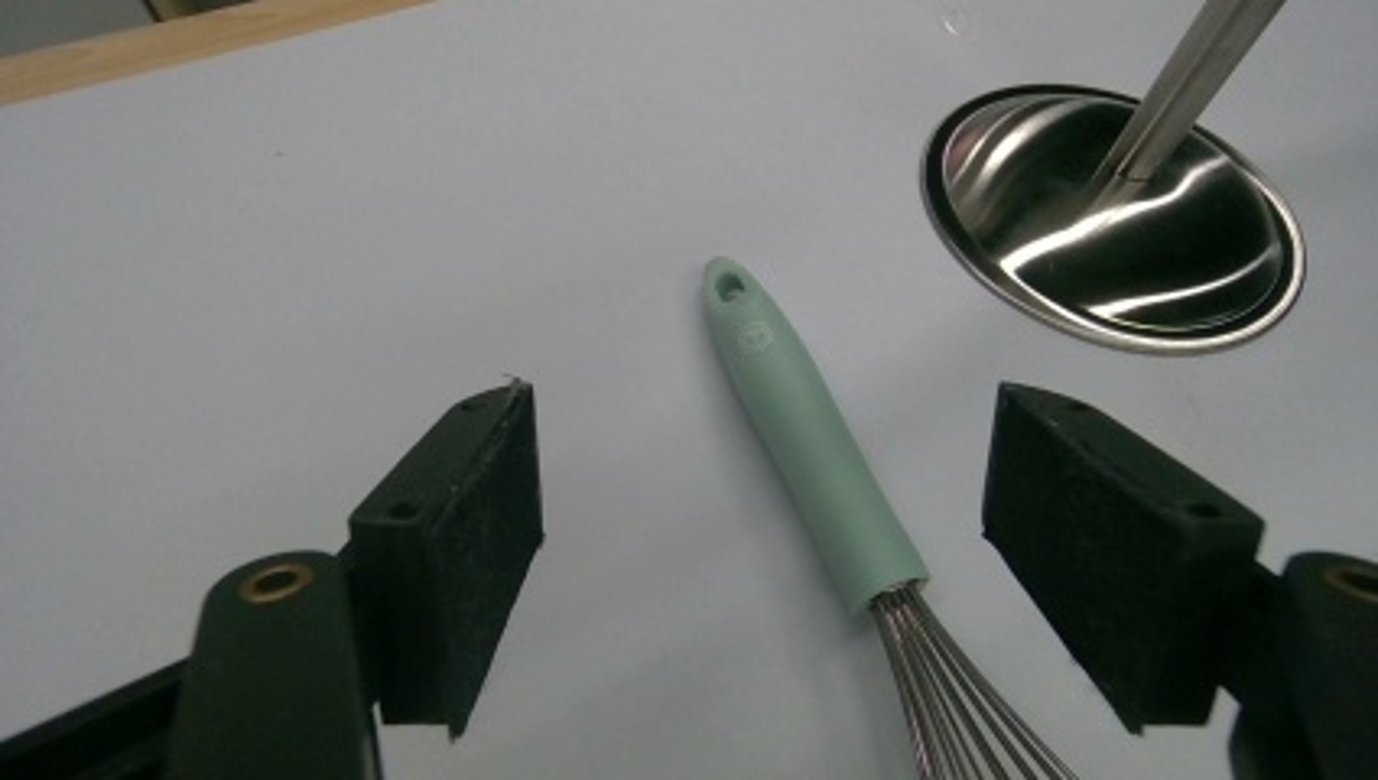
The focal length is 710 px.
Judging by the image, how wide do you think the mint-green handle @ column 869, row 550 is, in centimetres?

2.2

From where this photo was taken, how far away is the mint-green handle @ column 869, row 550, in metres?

0.178

